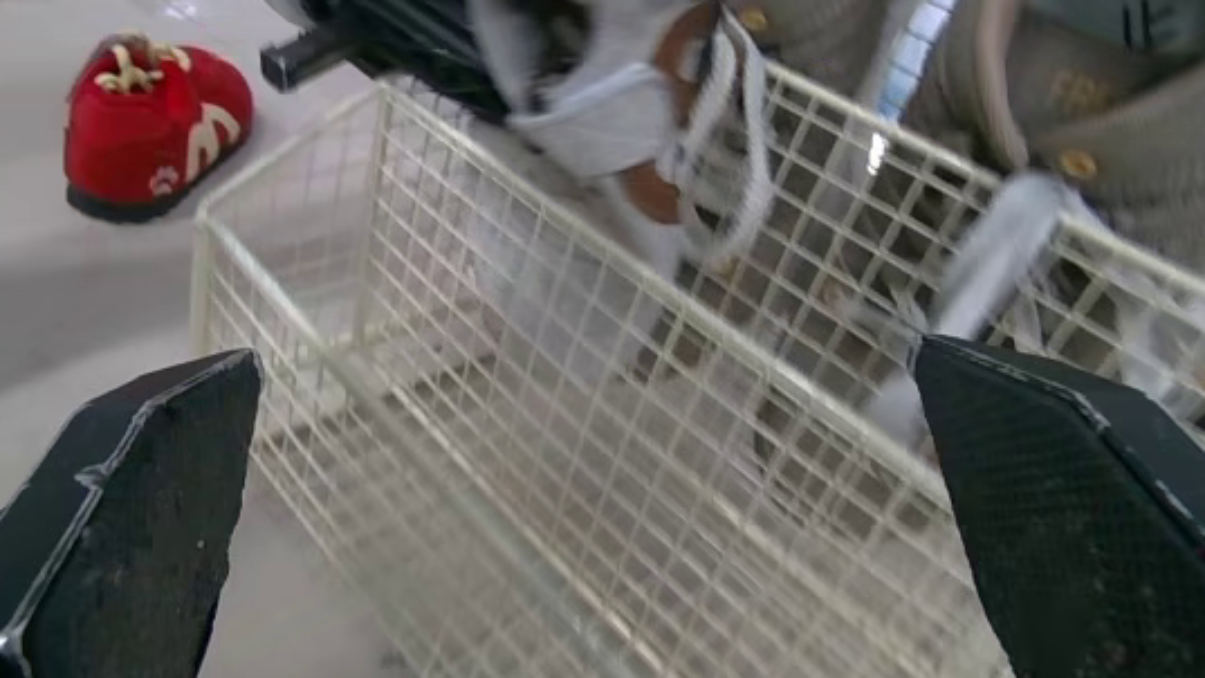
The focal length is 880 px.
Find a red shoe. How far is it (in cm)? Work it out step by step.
Location: (160, 115)
Edges: (138, 220), (174, 49)
Span in the image = √((174 − 138)² + (220 − 49)²) = 175 px
Actual span ≈ 8.9 cm
Depth = focal length × actual span / span in the image = 880 × 8.9 / 175 = 44.8 cm
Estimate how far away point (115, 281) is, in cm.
38.0
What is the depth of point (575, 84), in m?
0.20
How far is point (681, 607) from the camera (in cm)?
29.8
